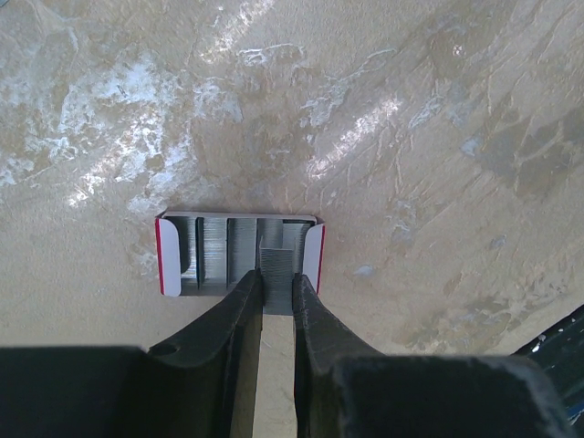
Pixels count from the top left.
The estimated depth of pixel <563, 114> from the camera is 6.2 inches.
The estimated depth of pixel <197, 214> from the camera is 6.1 inches.
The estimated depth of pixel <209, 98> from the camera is 5.6 inches.
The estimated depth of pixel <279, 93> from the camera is 5.7 inches.
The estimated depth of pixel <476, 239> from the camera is 7.0 inches.
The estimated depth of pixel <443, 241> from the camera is 7.0 inches.
